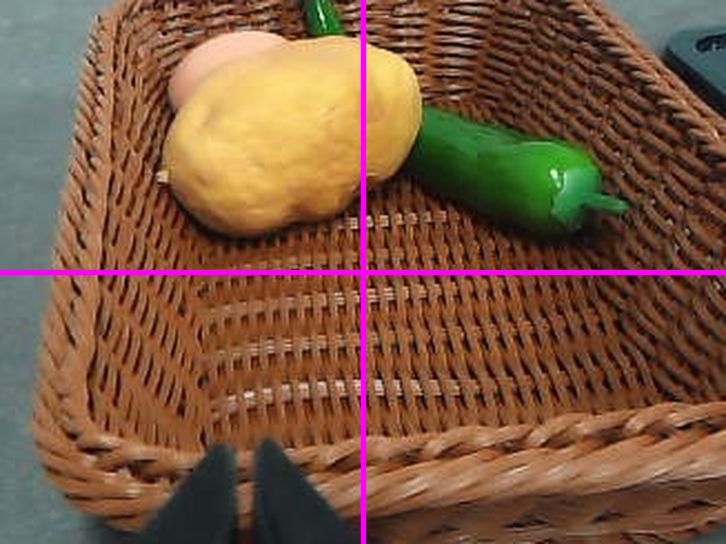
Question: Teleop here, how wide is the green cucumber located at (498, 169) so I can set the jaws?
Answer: 0.032 m.

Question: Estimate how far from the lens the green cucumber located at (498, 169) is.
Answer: 0.334 m.

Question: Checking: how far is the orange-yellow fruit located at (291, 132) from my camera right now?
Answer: 0.328 m.

